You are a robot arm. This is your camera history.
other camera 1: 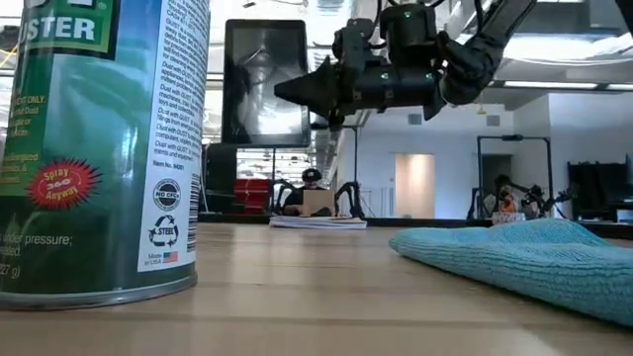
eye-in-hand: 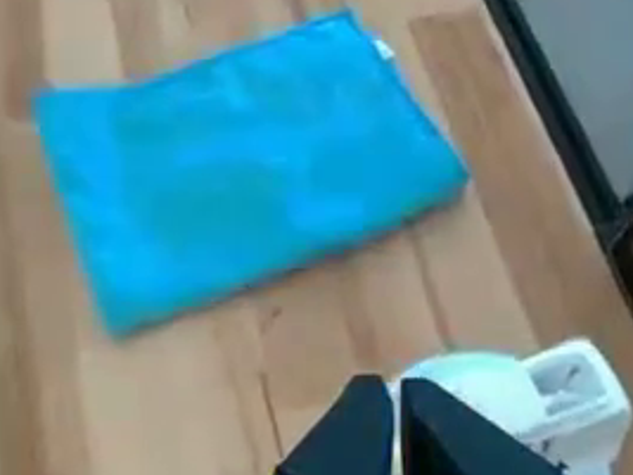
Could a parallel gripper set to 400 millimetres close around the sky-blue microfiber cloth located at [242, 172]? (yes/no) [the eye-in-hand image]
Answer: yes
